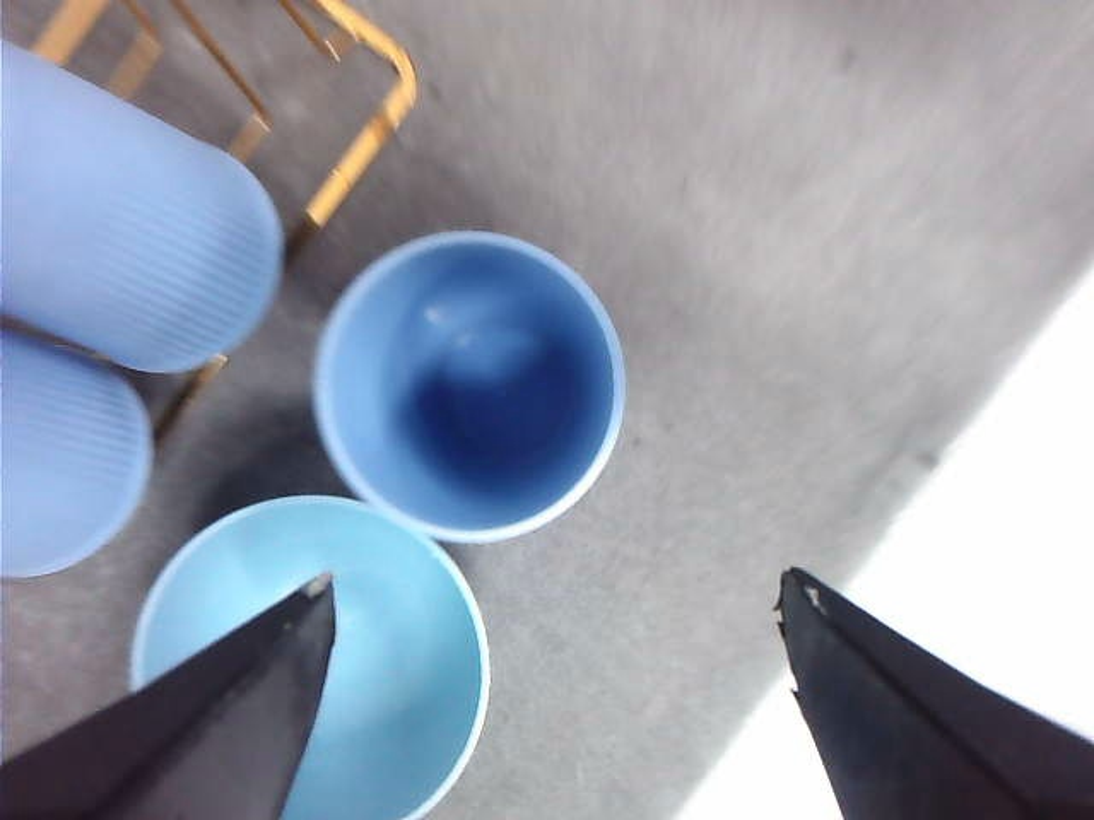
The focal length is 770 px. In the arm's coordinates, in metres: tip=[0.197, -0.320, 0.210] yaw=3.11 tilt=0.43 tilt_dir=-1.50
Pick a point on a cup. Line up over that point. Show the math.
Cup: pixel (470, 385)
Where the gripper would land: (587, 517)
Error right in the picture ≈ -0.047 m
Error up in the picture ≈ 0.055 m
Picture right, in the arm's axes = (cos(yaw), sin(yaw)) = (cos(3.11), sin(3.11)) = (-1.000, 0.032)
Picture up, in the arm's axes = (-sin(yaw), cos(yaw)) = (-0.032, -1.000)
Move = error right * picture right + error up * picture up = -0.047 * (-1.000, 0.032) + 0.055 * (-0.032, -1.000) = (0.045, -0.057) m
Goal = tip + move = (0.197, -0.320) + (0.045, -0.057) = (0.242, -0.377) m
Distance to move = sqrt(0.045^2 + (-0.057)^2) = 0.073 m
Lined up before moving (within 0.02 m)? 0.073 >= 0.02, so no
